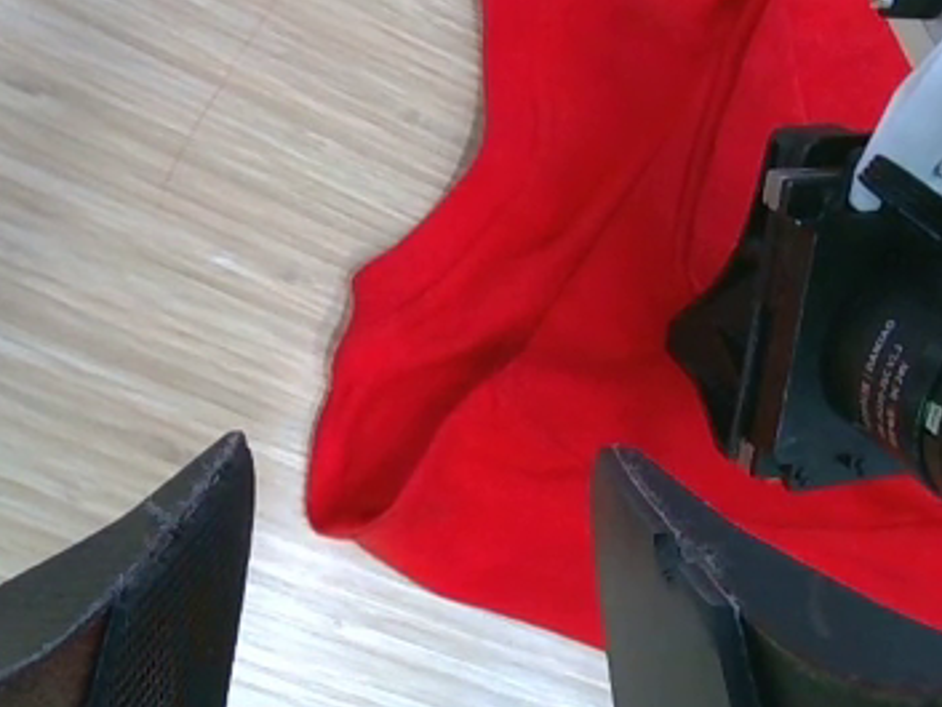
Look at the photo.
tcp to the red cloth at 679,17 along the approach axis, how far
Give it in inches. No need to be exact. Answer: 10 inches
side-to-side offset of the red cloth at 679,17 from fingertips
Give it in inches. No need to be exact. Answer: Right by 4 inches
